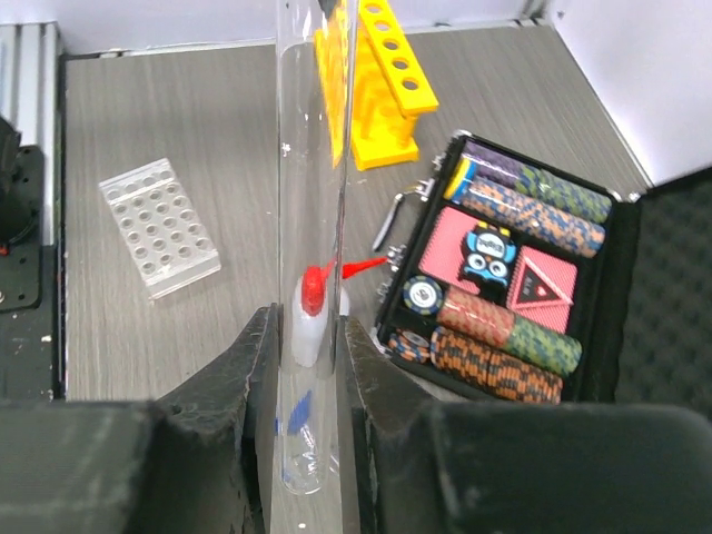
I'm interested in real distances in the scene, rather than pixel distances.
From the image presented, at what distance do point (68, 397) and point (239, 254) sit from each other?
8.35 inches

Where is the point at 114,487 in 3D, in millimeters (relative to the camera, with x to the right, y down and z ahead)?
(-17, 15, 32)

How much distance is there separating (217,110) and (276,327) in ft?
1.738

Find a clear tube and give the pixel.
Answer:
(312, 167)

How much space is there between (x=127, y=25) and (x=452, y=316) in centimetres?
59.2

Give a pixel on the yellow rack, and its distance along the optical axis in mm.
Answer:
[386, 111], 576 mm

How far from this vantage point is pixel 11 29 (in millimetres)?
594

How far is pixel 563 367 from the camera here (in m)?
0.467

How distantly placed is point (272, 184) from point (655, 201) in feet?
1.405

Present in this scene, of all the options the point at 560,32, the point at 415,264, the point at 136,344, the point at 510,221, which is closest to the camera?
the point at 136,344

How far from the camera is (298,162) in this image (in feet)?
0.374

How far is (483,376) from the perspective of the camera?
0.452 m

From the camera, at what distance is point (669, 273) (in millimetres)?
490

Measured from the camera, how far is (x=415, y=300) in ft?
1.586

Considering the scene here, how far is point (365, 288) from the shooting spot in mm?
514

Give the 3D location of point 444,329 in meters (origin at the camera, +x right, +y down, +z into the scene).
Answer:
(0.084, 0.060, 0.469)

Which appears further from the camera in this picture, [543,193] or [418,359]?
[543,193]

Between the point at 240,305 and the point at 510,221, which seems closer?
the point at 240,305

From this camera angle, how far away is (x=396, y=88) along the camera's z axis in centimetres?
52.4
